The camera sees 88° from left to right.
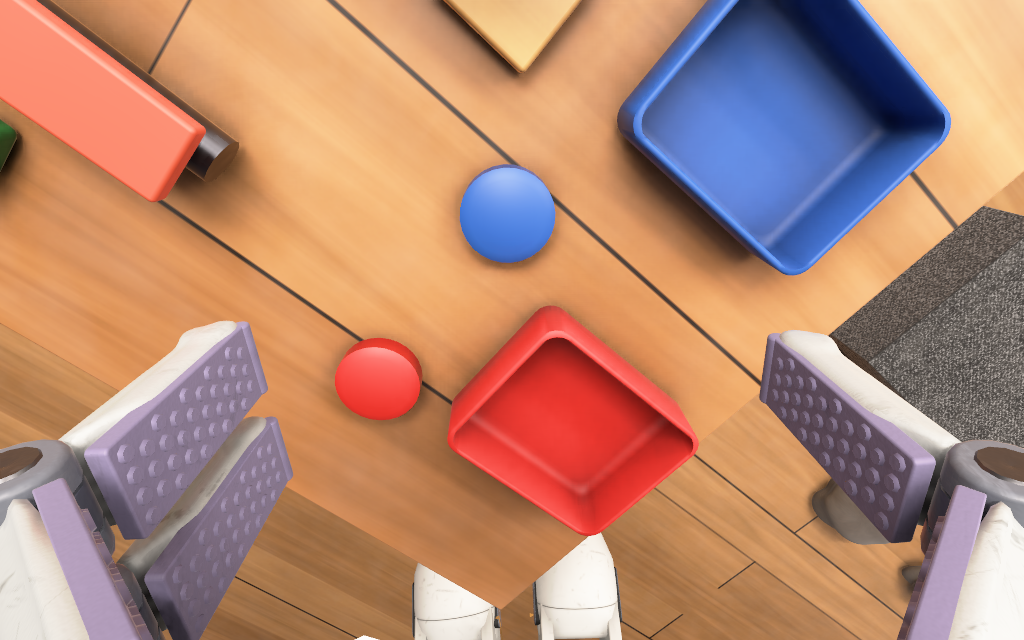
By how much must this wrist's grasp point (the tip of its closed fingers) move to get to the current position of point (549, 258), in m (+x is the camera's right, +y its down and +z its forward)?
(0.017, -0.046, 0.134)

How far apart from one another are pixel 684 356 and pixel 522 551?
165 millimetres

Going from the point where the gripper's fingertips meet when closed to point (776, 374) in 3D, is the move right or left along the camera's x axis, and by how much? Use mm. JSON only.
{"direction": "right", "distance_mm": 60}

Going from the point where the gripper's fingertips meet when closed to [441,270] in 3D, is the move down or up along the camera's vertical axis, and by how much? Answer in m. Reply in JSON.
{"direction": "up", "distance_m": 0.040}

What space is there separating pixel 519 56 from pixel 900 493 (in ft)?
0.640

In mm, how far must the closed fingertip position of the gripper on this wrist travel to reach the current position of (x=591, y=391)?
169

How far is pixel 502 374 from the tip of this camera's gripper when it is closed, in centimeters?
12.2

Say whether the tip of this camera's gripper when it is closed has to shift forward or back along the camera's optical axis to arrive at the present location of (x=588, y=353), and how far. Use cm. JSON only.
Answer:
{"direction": "forward", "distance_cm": 11.5}

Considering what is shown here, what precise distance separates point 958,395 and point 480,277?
1136mm

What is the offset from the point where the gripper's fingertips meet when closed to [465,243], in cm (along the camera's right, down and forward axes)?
(-2.4, -5.3, 13.0)

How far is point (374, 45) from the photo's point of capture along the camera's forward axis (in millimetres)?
226

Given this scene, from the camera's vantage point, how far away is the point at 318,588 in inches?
56.34

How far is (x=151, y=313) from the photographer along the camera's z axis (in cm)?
27.1

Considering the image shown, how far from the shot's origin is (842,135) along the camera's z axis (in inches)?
9.58

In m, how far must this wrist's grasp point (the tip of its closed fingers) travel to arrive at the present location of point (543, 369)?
0.157

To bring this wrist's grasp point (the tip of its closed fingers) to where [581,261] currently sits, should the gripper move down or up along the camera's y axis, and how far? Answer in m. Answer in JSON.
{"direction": "up", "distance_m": 0.045}

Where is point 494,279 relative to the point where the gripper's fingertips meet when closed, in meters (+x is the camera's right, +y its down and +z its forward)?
(-0.010, -0.036, 0.138)

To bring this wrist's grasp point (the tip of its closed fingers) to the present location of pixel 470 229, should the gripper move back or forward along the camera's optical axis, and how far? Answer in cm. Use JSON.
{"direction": "forward", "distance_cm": 11.3}

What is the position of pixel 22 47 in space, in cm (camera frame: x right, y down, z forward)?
(-16.5, -9.2, 18.1)

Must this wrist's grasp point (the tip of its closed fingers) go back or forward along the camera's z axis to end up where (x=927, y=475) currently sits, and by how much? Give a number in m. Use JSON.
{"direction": "back", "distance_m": 0.046}
